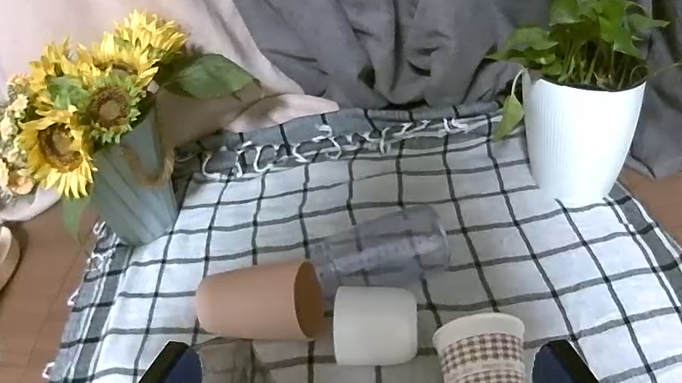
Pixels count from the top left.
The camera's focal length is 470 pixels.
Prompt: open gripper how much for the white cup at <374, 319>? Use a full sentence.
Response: A grasp on the white cup at <374, 319> requires a jaw opening of about 6.6 centimeters.

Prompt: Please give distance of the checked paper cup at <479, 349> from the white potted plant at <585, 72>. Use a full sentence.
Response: Measured in 3D, the distance from the checked paper cup at <479, 349> to the white potted plant at <585, 72> is 33.0 centimeters.

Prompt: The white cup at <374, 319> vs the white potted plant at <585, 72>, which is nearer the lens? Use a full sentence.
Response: Of the white potted plant at <585, 72> and the white cup at <374, 319>, the one nearer the lens is the white cup.

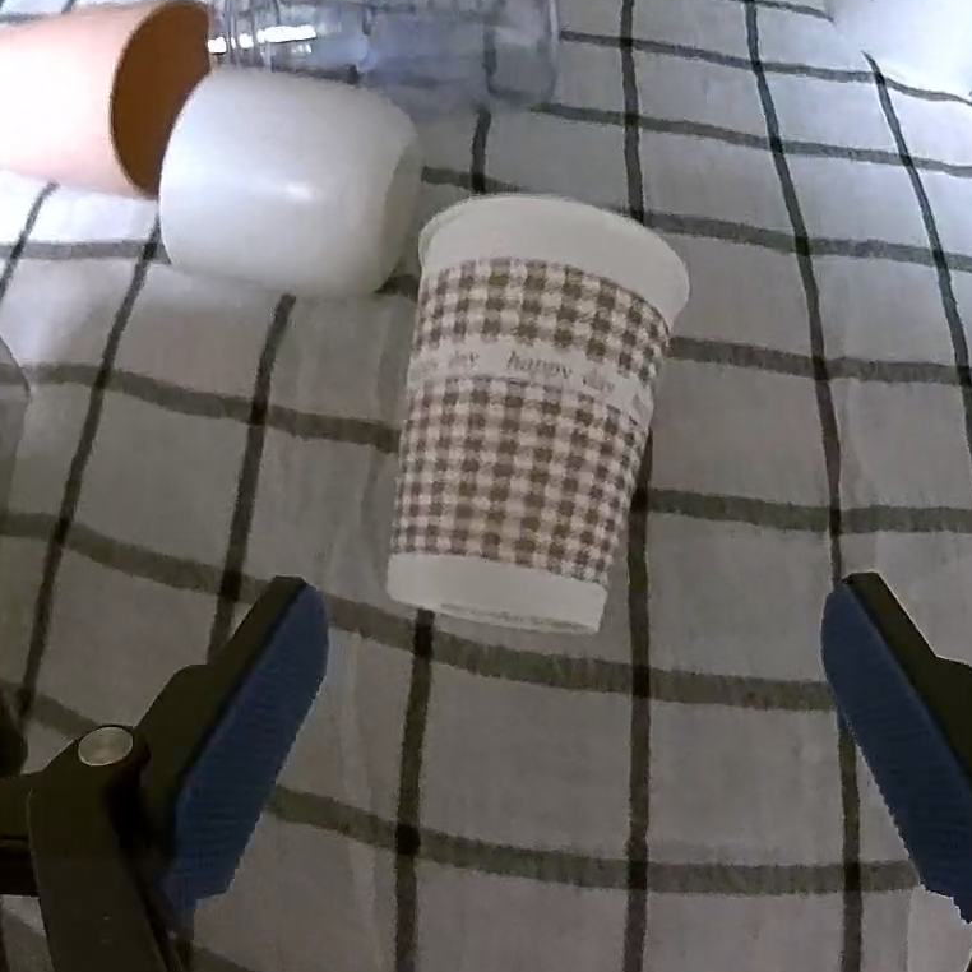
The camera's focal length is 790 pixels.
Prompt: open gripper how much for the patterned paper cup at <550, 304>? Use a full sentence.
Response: A grasp on the patterned paper cup at <550, 304> requires a jaw opening of about 5.8 centimeters.

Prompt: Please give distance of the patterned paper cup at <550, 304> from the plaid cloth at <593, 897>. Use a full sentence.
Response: Measured in 3D, the distance from the patterned paper cup at <550, 304> to the plaid cloth at <593, 897> is 14.8 centimeters.

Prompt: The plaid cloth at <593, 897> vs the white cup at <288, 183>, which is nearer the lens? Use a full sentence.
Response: Of the white cup at <288, 183> and the plaid cloth at <593, 897>, the one nearer the lens is the plaid cloth.

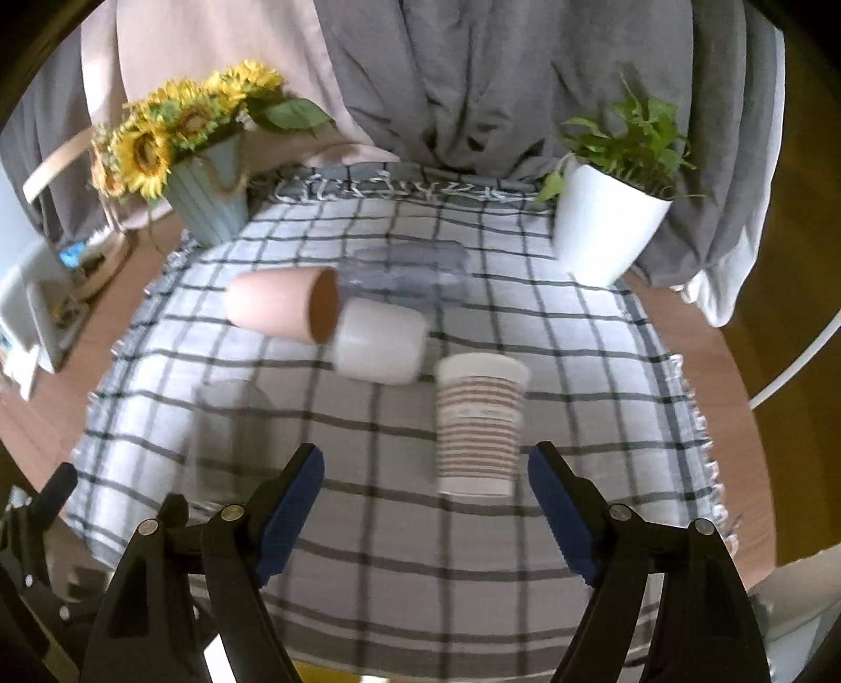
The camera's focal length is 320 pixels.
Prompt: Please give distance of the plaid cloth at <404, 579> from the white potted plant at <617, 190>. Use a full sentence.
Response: Measured in 3D, the distance from the plaid cloth at <404, 579> to the white potted plant at <617, 190> is 40.5 centimeters.

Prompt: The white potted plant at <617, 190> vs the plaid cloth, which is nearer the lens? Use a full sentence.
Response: Of the plaid cloth and the white potted plant at <617, 190>, the one nearer the lens is the plaid cloth.

